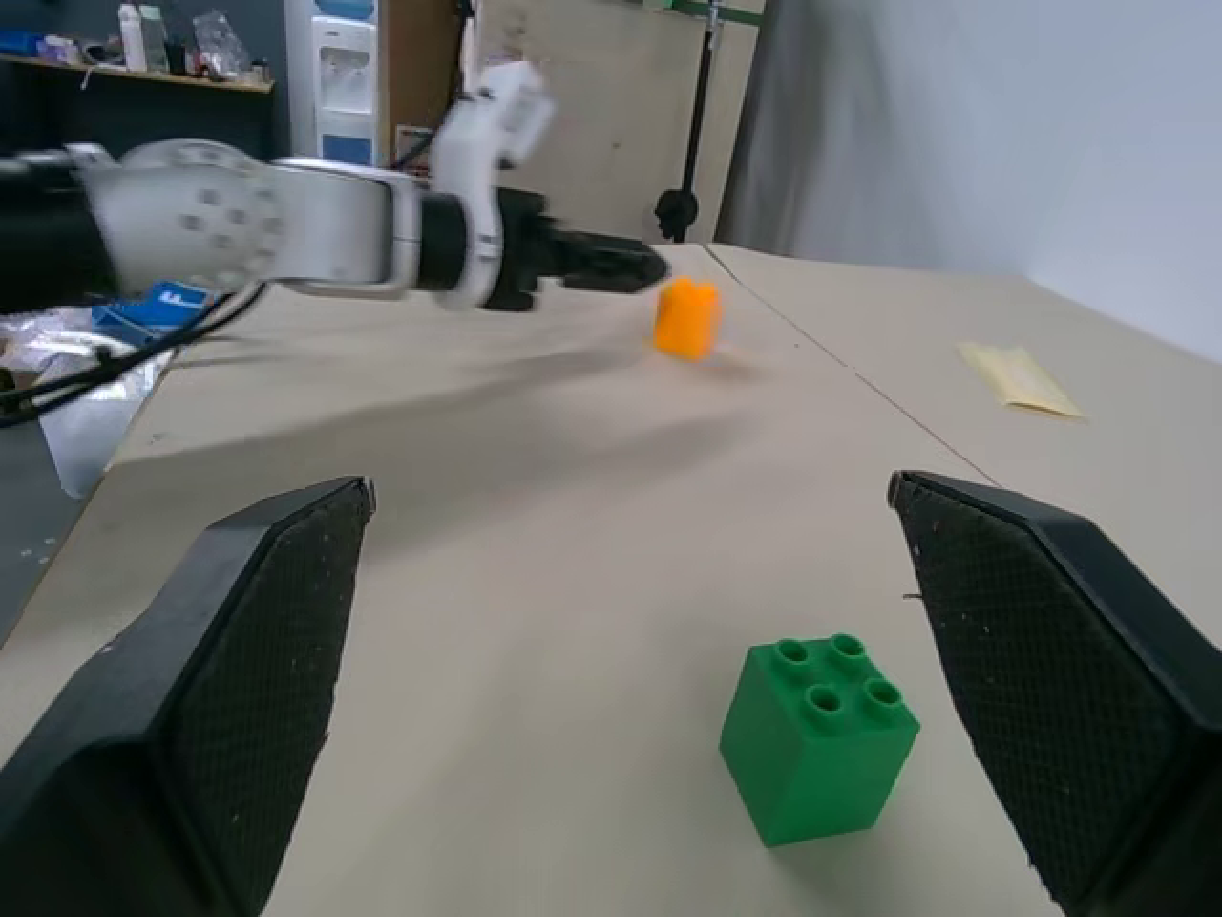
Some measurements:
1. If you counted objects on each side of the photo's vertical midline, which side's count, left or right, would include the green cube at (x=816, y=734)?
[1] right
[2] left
1
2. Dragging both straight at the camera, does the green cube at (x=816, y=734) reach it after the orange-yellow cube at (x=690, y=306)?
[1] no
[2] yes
1
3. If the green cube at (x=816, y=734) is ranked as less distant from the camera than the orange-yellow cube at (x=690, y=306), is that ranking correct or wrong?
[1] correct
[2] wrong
1
